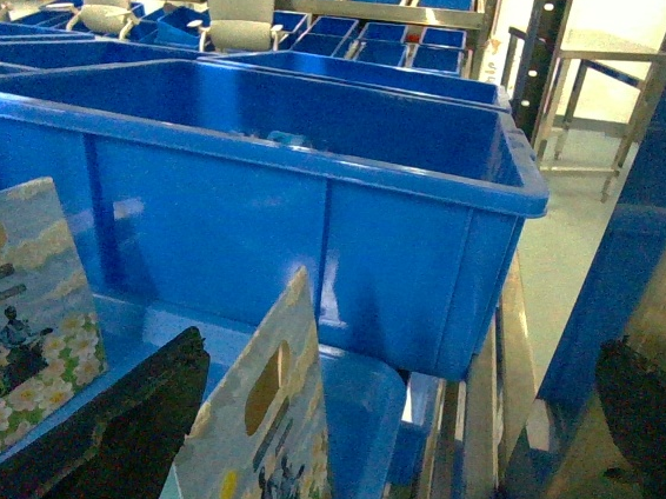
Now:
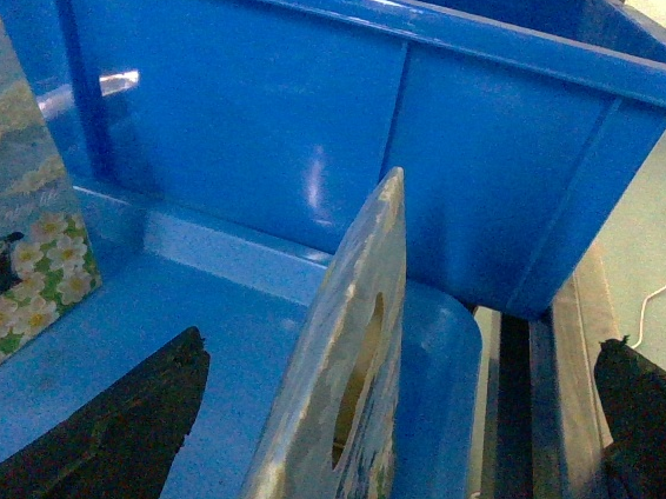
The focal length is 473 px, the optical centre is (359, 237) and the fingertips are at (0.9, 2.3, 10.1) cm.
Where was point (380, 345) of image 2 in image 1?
[291, 376]
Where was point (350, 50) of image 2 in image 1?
[289, 185]
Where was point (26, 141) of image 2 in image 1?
[61, 261]
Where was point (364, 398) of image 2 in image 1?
[278, 407]
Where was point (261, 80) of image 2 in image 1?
[232, 207]
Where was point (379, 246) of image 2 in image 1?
[281, 312]
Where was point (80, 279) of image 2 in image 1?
[91, 364]
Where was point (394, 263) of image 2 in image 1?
[299, 324]
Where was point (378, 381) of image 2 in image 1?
[295, 405]
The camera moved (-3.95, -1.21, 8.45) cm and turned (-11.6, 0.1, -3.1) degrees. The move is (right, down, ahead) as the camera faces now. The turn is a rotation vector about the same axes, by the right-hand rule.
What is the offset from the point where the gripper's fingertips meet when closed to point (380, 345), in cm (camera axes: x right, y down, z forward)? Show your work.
Same point in image 1: (291, 376)
Lens distortion: small
Without the rotation = (291, 376) rotated by (11.6, -0.1, 3.1) degrees = (288, 273)
Parallax in x = 288 - 380 = -92 px
Pixels from centre = 288 - 359 = -71 px
Depth = (focal length * move right - pixels from centre * move ahead) / parallax = (473 * (-3.95) - (-71) * 8.45) / (-92) = (-1868.35 - (-599.95)) / (-92) = -1268.4 / (-92) = 13.8 cm
Right of the camera = (x - centre x) * depth / focal length = (380 - 359) * 13.8 / 473 = 0.6 cm
Down from the camera = (y - centre y) * depth / focal length = (345 - 237) * 13.8 / 473 = 3.2 cm
Offset = (right, down, depth) - fingertips = (0.6, 3.2, 13.8) - (0.9, 2.3, 10.1) = (-0.3, 0.9, 3.7) cm
Between the fingers? no
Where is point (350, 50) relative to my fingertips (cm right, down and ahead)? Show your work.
Same point in image 1: (289, 185)
Lens distortion: small
Without the rotation = (289, 185) rotated by (11.6, -0.1, 3.1) degrees = (291, 80)
Parallax in x = 291 - 350 = -59 px
Pixels from centre = 291 - 359 = -68 px
Depth = (focal length * move right - pixels from centre * move ahead) / parallax = (473 * (-3.95) - (-68) * 8.45) / (-59) = (-1868.35 - (-574.6)) / (-59) = -1293.75 / (-59) = 21.9 cm
Right of the camera = (x - centre x) * depth / focal length = (350 - 359) * 21.9 / 473 = -0.4 cm
Down from the camera = (y - centre y) * depth / focal length = (50 - 237) * 21.9 / 473 = -8.7 cm
Offset = (right, down, depth) - fingertips = (-0.4, -8.7, 21.9) - (0.9, 2.3, 10.1) = (-1.3, -11.0, 11.8) cm
Between the fingers? no
